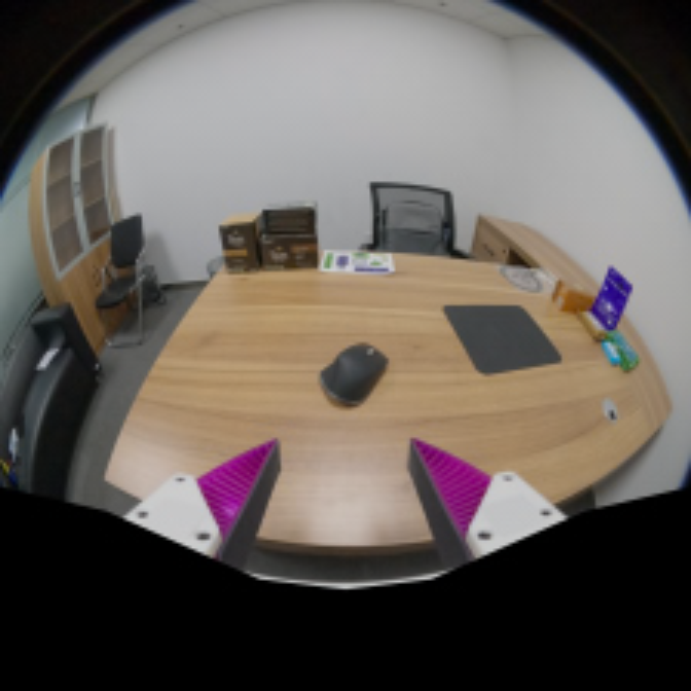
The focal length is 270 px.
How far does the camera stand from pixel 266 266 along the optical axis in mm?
676

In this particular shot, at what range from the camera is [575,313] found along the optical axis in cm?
60.1

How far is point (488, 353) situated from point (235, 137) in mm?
1935

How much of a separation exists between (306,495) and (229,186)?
1.969m

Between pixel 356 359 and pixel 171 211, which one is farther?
pixel 171 211

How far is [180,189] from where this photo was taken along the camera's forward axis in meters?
1.498

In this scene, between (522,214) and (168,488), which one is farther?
(522,214)

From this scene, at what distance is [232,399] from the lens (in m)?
0.387

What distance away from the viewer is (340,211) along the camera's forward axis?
5.621ft

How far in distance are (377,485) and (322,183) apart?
1.802m

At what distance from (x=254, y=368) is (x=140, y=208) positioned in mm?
2255

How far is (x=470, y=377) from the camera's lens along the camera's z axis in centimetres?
42.7

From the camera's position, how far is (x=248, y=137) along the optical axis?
1307 millimetres

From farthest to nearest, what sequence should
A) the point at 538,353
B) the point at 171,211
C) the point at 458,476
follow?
1. the point at 171,211
2. the point at 538,353
3. the point at 458,476

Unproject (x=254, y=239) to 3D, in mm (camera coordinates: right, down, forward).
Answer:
(-233, -268, 625)

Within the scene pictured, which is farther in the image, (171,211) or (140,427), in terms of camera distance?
(171,211)

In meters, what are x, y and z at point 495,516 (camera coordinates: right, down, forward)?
(0.051, 0.059, 0.067)

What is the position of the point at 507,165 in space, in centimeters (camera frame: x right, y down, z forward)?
(117.8, -130.8, 135.2)

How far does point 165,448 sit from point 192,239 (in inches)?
79.73

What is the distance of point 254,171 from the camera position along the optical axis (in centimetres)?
149.0

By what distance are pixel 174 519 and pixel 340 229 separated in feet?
6.397

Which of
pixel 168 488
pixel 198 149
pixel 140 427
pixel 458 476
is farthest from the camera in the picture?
pixel 198 149

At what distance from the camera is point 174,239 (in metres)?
1.763
